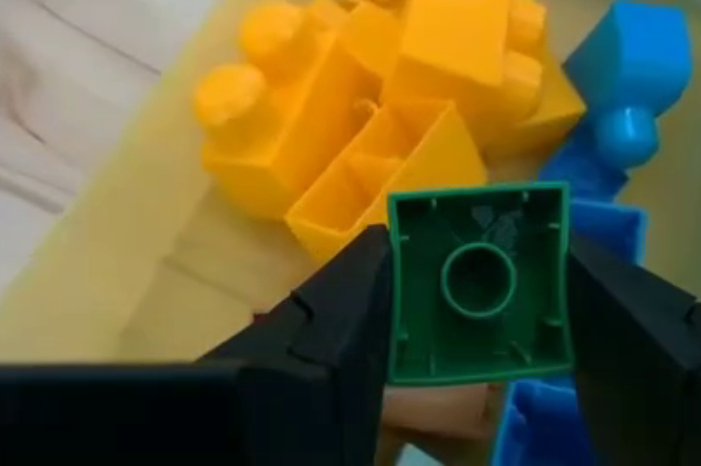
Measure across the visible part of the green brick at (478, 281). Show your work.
Actual span ≈ 3.2 cm
Edges: (476, 186), (481, 380)
Span in the image = √((481 − 476)² + (380 − 186)²) = 194 px
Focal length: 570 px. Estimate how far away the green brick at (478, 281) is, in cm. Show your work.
Distance = focal length × actual span / span in the image = 570 × 3.2 / 194 = 9.4 cm
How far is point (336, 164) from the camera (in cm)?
19.3
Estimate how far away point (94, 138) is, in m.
0.225
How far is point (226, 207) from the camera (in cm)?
22.2
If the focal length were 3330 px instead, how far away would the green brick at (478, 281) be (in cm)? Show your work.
Distance = focal length × actual span / span in the image = 3330 × 3.2 / 194 = 54.9 cm
